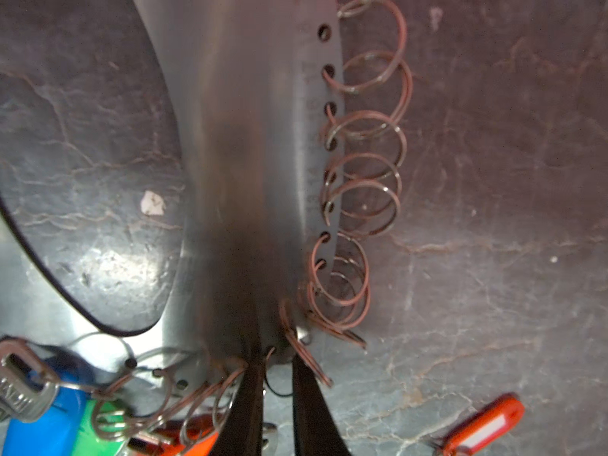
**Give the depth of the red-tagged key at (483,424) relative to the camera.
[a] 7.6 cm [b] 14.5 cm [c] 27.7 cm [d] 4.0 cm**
b

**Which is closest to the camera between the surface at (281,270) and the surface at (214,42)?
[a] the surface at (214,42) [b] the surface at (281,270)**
a

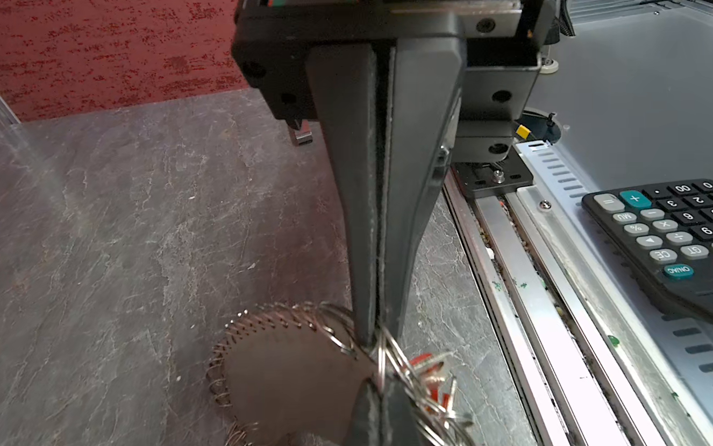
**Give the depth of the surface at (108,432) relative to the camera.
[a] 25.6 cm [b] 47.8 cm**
a

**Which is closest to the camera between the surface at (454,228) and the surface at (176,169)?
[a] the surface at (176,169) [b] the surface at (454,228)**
b

